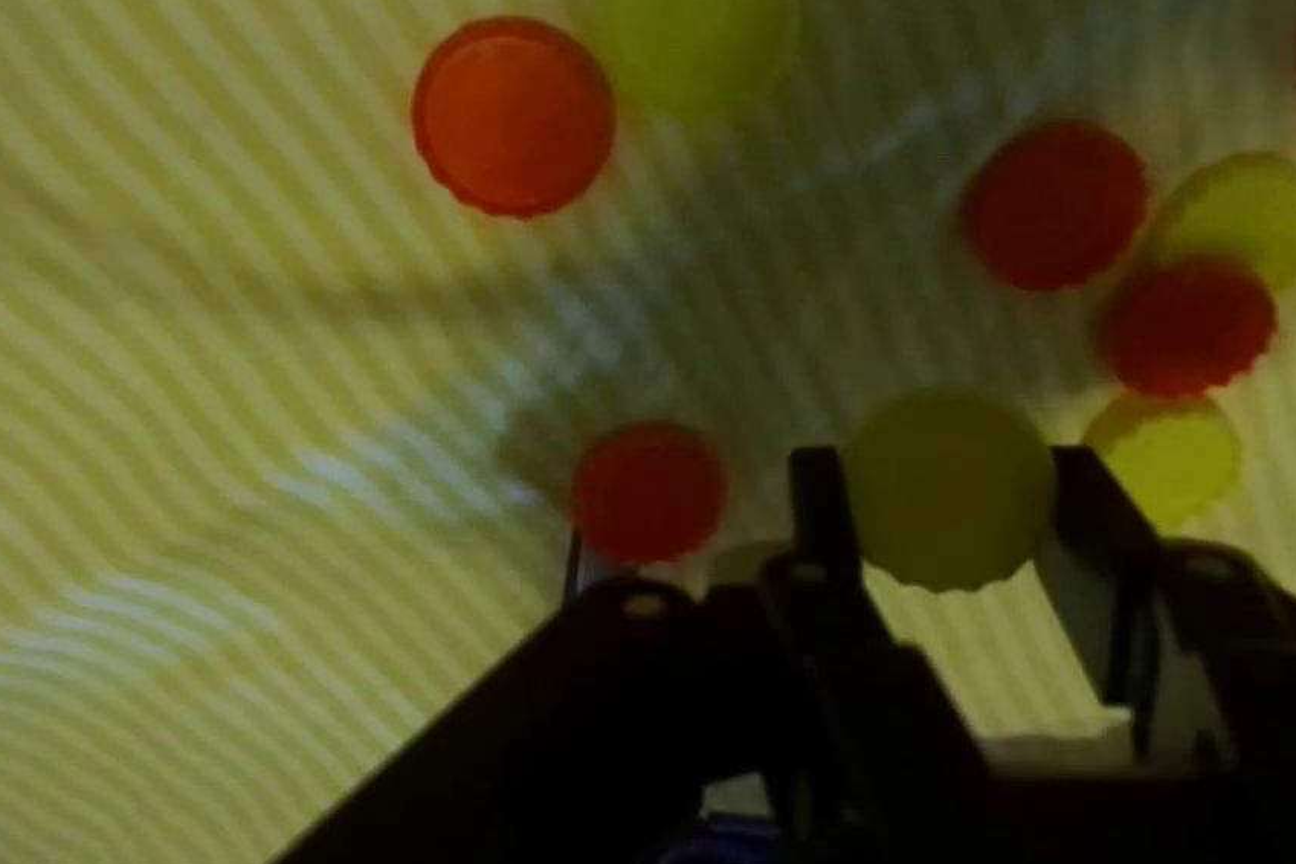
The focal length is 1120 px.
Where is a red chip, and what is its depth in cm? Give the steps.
Location: (1057, 199)
Opposite edges: (991, 272), (1123, 140)
Apparent size = sqrt((1123 - 991)^2 + (272 - 140)^2) = 187 px
Actual size: about 3.2 cm
Depth = focal length * actual size / apparent size = 1120 * 3.2 / 187 = 19.2 cm
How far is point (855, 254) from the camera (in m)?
0.201
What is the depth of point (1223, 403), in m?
0.226
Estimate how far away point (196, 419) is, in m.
0.206
